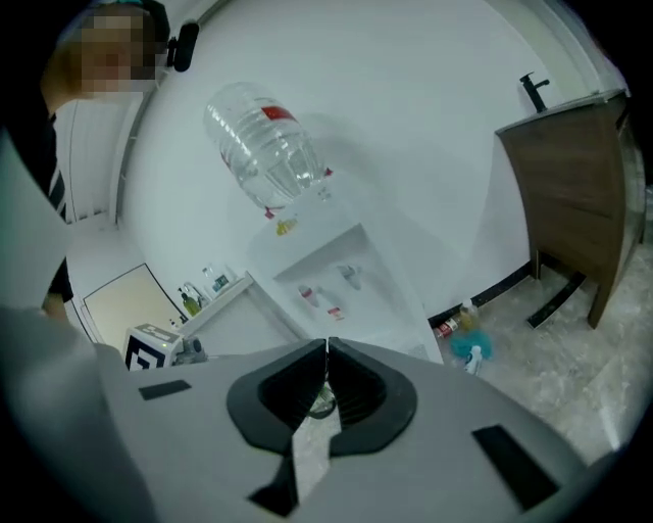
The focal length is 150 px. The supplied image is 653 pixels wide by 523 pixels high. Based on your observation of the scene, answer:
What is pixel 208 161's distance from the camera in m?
0.625

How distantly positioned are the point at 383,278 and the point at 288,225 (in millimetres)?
231

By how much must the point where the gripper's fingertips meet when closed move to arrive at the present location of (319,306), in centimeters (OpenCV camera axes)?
(-1.2, 7.1, 29.6)

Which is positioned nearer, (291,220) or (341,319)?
(291,220)

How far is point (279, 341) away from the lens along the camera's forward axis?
0.836m

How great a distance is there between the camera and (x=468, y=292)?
58.3 centimetres

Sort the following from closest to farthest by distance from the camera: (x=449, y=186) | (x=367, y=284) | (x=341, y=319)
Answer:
1. (x=367, y=284)
2. (x=341, y=319)
3. (x=449, y=186)

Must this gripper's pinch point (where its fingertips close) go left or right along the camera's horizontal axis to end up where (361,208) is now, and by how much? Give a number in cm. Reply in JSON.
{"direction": "right", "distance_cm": 6.7}

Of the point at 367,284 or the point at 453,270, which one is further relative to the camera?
the point at 453,270

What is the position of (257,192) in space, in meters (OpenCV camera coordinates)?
(-0.175, -0.172, 0.351)

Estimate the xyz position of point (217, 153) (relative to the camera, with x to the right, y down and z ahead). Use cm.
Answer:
(-56.1, -55.0, 59.9)

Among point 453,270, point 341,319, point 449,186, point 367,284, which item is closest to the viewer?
point 367,284

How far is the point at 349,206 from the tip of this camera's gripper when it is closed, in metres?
0.217

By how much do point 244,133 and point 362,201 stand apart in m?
0.331

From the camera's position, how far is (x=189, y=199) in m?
0.746

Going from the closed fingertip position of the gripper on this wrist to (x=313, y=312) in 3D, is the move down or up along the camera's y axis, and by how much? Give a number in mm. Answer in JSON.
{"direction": "down", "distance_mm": 88}

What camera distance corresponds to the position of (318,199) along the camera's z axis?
0.870 ft

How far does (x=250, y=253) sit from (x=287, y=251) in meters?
0.102

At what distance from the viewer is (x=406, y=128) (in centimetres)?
41.7

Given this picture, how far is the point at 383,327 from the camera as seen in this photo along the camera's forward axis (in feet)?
1.232

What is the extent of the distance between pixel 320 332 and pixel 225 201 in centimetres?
77.1

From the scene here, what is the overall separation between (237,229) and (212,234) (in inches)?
8.62

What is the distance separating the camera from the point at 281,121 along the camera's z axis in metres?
0.291

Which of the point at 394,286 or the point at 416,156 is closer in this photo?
the point at 394,286

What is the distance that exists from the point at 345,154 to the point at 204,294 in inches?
51.23

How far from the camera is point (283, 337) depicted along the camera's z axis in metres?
0.870

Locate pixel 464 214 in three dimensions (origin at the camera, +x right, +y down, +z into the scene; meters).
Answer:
(0.544, -0.185, 0.476)
